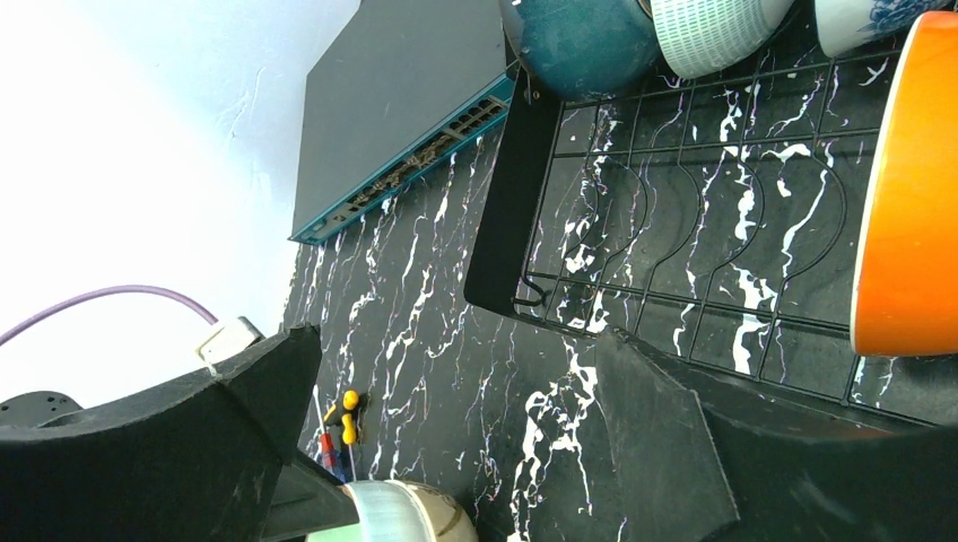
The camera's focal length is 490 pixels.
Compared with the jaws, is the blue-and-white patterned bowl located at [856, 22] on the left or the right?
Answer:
right
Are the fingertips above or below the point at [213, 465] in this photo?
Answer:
above
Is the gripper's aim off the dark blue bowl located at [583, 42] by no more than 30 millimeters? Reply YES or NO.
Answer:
NO
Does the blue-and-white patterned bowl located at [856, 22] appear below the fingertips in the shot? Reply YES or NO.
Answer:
NO
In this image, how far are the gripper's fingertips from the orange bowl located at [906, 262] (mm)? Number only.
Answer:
134
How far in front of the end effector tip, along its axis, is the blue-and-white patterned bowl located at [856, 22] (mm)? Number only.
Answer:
116
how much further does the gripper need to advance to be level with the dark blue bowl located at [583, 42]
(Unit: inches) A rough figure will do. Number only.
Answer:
7
